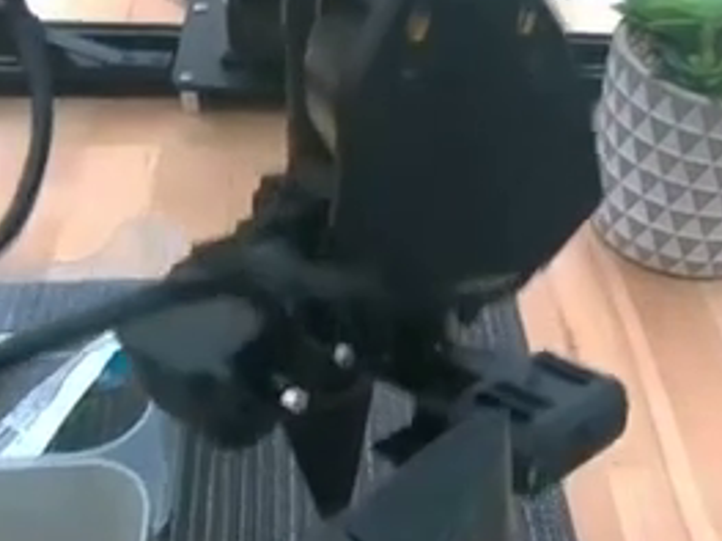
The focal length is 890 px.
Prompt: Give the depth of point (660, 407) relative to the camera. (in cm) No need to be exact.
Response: About 44 cm

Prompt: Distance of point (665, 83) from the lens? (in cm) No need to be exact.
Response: About 45 cm

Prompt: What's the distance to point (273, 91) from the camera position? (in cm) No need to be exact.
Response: About 65 cm

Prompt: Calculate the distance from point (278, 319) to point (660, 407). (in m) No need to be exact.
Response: About 0.28 m

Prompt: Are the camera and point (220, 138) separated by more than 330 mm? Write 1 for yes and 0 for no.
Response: 1

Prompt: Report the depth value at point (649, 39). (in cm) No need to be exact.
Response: About 48 cm

